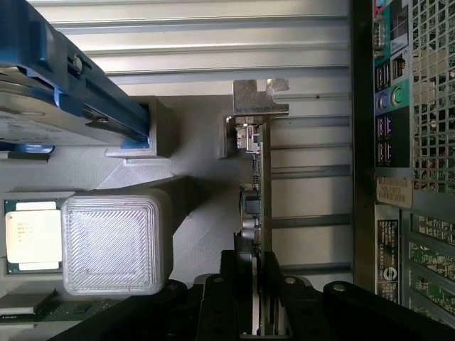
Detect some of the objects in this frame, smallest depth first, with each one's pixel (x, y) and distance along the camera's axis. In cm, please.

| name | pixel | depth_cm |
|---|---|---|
| clear plastic box | [114, 241] | 7.4 |
| blue hard drive caddy | [52, 93] | 8.7 |

